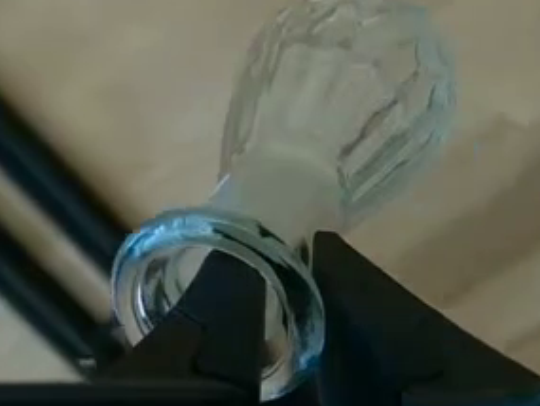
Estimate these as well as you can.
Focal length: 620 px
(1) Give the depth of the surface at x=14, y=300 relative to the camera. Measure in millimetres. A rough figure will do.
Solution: 319 millimetres
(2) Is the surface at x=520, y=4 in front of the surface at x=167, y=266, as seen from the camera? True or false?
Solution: false
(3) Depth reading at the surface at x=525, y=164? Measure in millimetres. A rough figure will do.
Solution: 276 millimetres
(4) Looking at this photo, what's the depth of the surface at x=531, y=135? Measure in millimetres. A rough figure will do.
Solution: 271 millimetres
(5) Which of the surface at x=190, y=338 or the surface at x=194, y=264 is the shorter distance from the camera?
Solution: the surface at x=190, y=338
